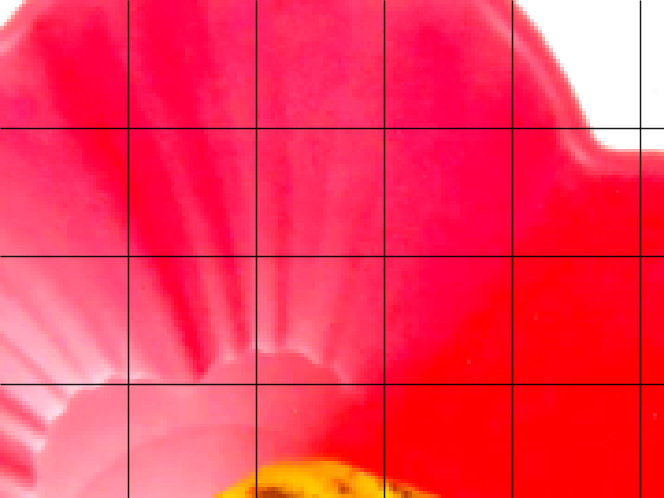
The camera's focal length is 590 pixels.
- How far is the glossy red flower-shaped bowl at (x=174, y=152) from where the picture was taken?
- 108 mm
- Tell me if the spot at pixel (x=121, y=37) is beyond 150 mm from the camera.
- No
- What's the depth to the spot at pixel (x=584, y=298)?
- 93 mm
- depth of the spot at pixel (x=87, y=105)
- 102 mm
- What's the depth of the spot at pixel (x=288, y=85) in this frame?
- 98 mm
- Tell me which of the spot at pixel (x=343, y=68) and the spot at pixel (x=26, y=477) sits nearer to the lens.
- The spot at pixel (x=343, y=68)
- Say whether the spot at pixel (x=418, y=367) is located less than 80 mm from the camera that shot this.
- No
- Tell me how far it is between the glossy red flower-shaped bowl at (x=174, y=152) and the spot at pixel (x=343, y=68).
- 34 mm
